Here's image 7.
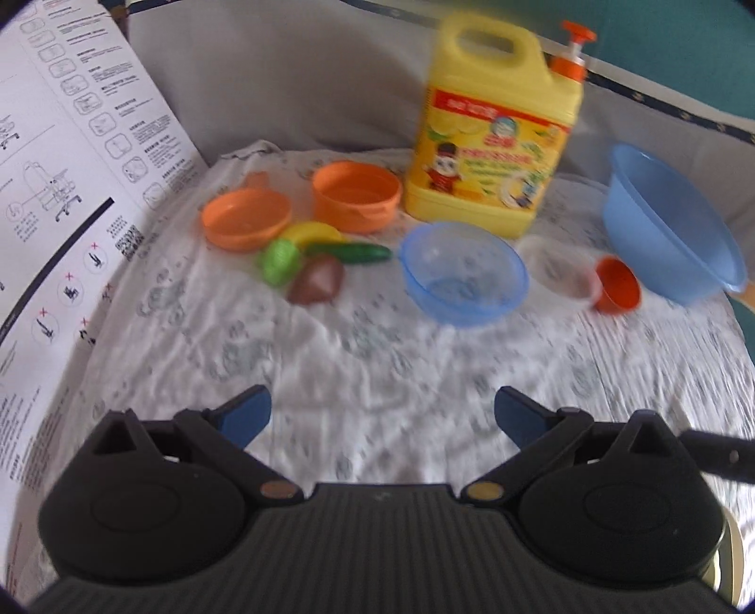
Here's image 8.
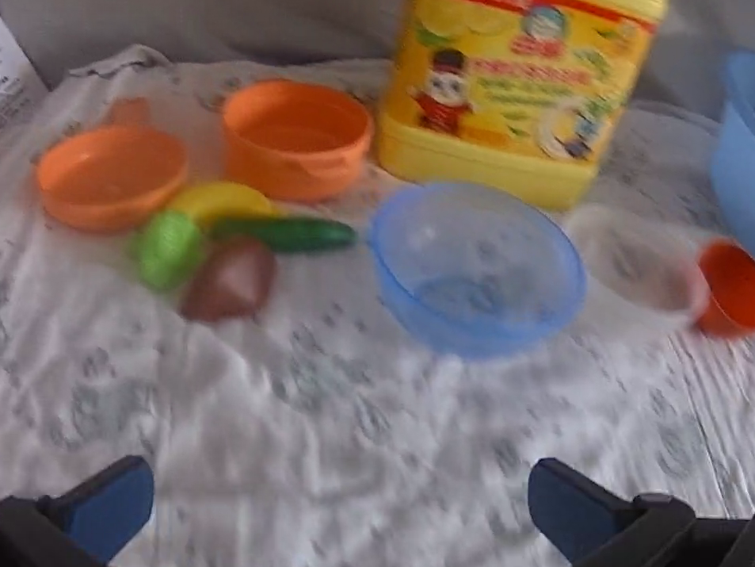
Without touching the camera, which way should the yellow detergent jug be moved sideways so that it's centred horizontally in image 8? left
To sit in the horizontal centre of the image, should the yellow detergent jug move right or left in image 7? left
